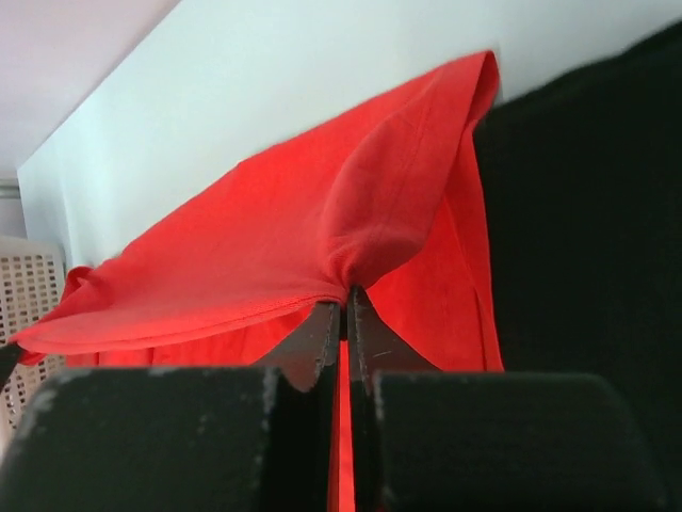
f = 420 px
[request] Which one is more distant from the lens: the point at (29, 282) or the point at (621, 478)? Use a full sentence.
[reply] Of the point at (29, 282) and the point at (621, 478), the more remote from the camera is the point at (29, 282).
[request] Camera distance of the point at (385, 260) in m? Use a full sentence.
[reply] Seen from the camera, the point at (385, 260) lies at a depth of 0.167m.
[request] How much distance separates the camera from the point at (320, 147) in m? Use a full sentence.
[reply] The camera is separated from the point at (320, 147) by 0.270m.
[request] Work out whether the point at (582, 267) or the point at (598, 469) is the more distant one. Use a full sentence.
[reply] Between the point at (582, 267) and the point at (598, 469), the object deeper in the scene is the point at (582, 267).
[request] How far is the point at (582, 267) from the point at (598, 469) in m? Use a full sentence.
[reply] As the crow flies, the point at (582, 267) to the point at (598, 469) is 0.170m.
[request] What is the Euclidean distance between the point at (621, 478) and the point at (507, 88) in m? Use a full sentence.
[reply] The point at (621, 478) and the point at (507, 88) are 0.205m apart.
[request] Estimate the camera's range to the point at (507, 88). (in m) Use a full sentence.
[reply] The range from the camera to the point at (507, 88) is 0.200m.
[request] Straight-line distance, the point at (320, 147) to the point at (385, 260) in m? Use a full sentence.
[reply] The vector from the point at (320, 147) to the point at (385, 260) has a length of 0.130m.
